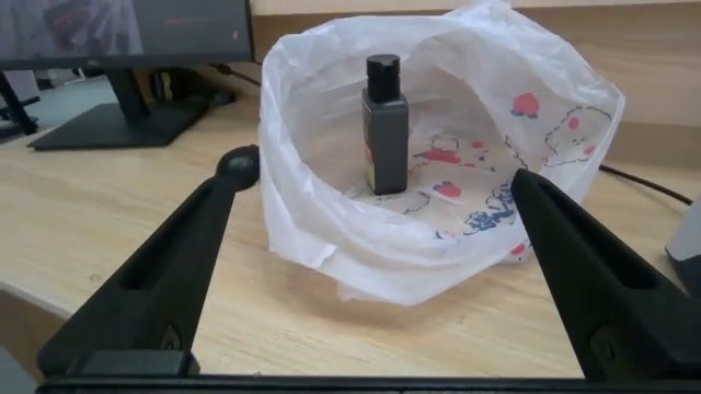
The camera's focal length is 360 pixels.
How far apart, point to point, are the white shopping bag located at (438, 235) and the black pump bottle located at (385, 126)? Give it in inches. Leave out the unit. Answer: 4.6
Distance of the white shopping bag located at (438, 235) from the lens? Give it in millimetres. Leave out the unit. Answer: 306
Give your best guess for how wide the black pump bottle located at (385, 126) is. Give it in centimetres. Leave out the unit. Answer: 4.2
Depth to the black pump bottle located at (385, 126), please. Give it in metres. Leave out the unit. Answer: 0.346
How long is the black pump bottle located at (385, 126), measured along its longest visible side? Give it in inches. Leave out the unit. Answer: 5.4
